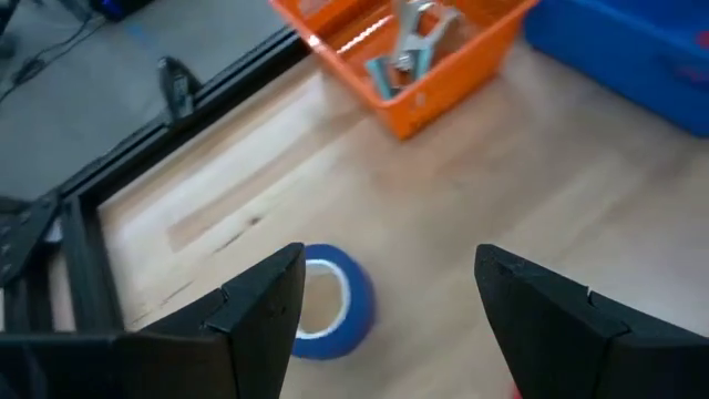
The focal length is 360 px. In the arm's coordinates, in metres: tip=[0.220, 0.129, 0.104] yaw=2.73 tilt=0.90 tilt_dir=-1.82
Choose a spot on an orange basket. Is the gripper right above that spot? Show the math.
Orange basket: pixel (348, 28)
Where the gripper would land: (415, 334)
Offset right in the image ≈ -0.036 m
Offset up in the image ≈ 0.254 m
Image right, in the arm's axes = (cos(yaw), sin(yaw)) = (cos(2.73), sin(2.73)) = (-0.916, 0.400)
Image up, in the arm's axes = (-sin(yaw), cos(yaw)) = (-0.400, -0.916)
Move = offset right * image right + offset up * image up = -0.036 * (-0.916, 0.400) + 0.254 * (-0.400, -0.916) = (-0.069, -0.247) m
New position = tip + move = (0.220, 0.129) + (-0.069, -0.247) = (0.151, -0.118) m
Length of the move = sqrt((-0.069)^2 + (-0.247)^2) = 0.256 m
Lined up (within 0.02 m)? 0.256 >= 0.02, so no
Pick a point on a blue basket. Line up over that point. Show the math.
Blue basket: pixel (632, 40)
Where the gripper would land: (415, 334)
Offset right in the image ≈ 0.127 m
Offset up in the image ≈ 0.127 m
Image right, in the arm's axes = (cos(yaw), sin(yaw)) = (cos(2.73), sin(2.73)) = (-0.916, 0.400)
Image up, in the arm's axes = (-sin(yaw), cos(yaw)) = (-0.400, -0.916)
Move = offset right * image right + offset up * image up = 0.127 * (-0.916, 0.400) + 0.127 * (-0.400, -0.916) = (-0.167, -0.066) m
New position = tip + move = (0.220, 0.129) + (-0.167, -0.066) = (0.053, 0.063) m
Length of the move = sqrt((-0.167)^2 + (-0.066)^2) = 0.180 m
Lined up to begin with (within 0.02 m)? 0.180 >= 0.02, so no
